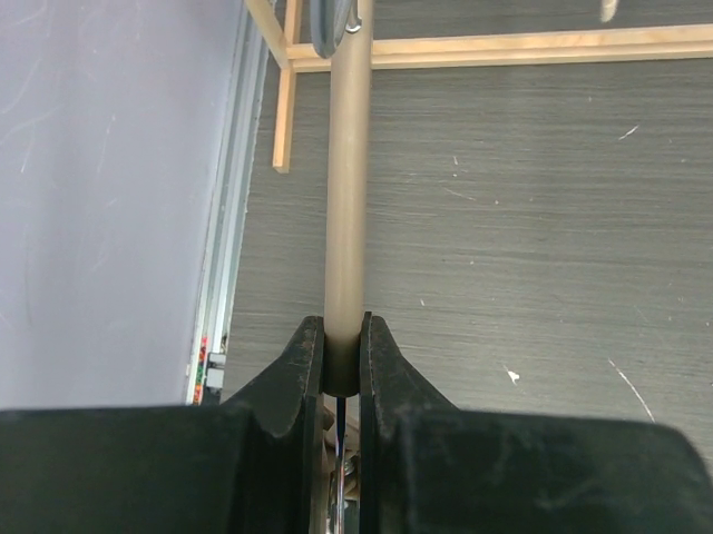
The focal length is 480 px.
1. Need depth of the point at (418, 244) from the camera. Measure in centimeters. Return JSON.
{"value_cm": 54.7}
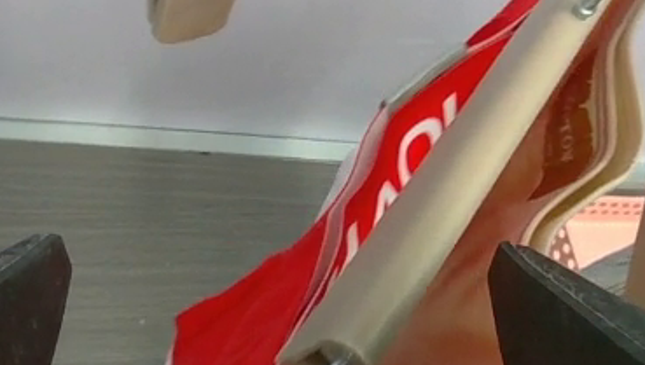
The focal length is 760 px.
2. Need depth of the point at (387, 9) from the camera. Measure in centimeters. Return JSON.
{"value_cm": 59.0}
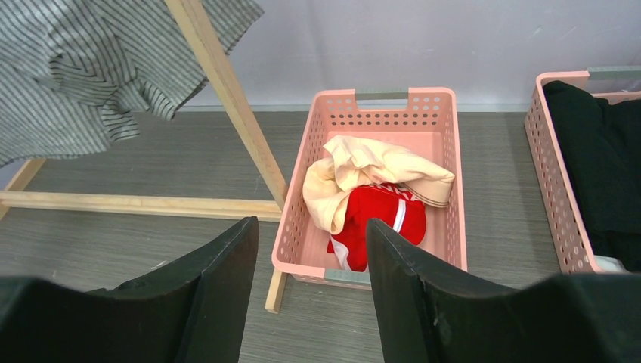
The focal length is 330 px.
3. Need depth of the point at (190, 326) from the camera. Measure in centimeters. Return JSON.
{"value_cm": 7.0}
